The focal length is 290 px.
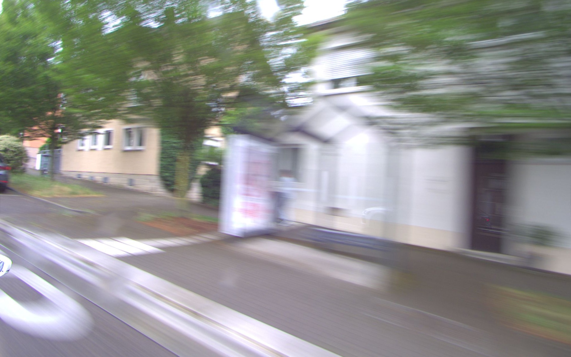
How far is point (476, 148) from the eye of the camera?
29.1 ft

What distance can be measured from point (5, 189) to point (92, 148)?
7.89 metres

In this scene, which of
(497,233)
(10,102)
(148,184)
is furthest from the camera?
(148,184)

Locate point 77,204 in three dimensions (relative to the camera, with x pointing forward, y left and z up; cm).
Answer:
(963, 688, -57)

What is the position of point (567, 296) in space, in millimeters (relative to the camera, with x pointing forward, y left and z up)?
(5100, -4883, -1832)

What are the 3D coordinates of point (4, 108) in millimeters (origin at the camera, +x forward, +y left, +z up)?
(10318, 9923, 2635)

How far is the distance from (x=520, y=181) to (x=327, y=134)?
203 inches

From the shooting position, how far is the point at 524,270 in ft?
21.2

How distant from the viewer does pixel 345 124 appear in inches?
362

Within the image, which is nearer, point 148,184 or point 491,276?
point 491,276

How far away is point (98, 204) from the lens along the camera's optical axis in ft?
32.6

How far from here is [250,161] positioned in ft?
20.9

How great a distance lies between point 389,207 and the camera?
841cm

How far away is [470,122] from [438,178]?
4129mm

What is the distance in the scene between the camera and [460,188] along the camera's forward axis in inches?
293

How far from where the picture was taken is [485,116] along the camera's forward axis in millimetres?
3242

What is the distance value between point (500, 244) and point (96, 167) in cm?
1931

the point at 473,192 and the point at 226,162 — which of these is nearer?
the point at 473,192

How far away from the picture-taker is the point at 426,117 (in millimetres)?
3696

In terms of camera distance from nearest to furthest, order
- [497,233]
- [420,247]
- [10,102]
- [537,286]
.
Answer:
[537,286]
[420,247]
[497,233]
[10,102]

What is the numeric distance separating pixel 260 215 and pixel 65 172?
18.9 m

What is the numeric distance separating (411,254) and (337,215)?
2759 mm

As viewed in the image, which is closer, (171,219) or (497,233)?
(171,219)
